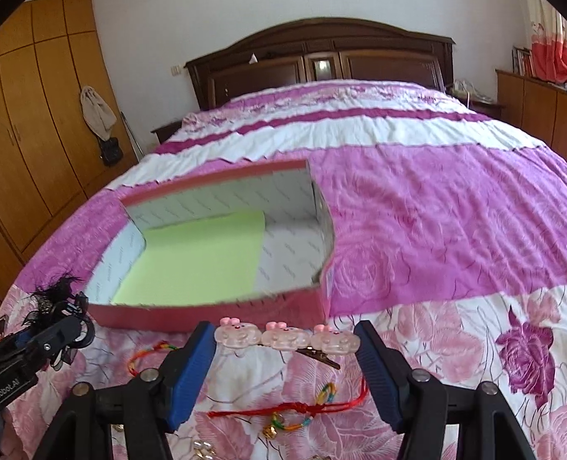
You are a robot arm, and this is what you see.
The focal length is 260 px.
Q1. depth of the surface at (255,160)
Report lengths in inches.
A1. ~21.9 inches

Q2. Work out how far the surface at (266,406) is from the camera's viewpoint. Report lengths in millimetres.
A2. ~147 millimetres

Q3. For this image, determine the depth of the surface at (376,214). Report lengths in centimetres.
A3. ~29.3 centimetres

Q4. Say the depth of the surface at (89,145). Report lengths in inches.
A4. ~65.1 inches

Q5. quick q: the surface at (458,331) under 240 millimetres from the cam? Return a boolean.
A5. true

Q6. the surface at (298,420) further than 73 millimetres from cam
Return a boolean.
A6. true

